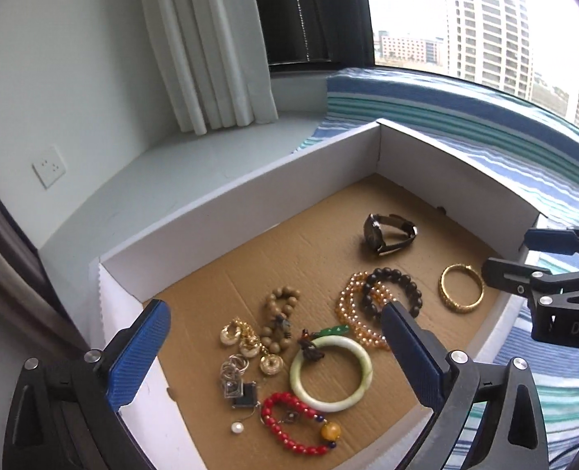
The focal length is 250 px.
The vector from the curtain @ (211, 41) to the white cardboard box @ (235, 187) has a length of 52.1 cm.
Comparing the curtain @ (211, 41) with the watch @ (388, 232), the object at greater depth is the curtain.
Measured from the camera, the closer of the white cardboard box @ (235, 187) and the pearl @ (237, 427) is the pearl.
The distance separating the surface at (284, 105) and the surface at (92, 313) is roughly 72.8 cm.
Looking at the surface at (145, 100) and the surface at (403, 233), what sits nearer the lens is the surface at (403, 233).
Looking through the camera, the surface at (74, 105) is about 43.9 cm away.
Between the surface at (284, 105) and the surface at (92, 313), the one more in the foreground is the surface at (92, 313).
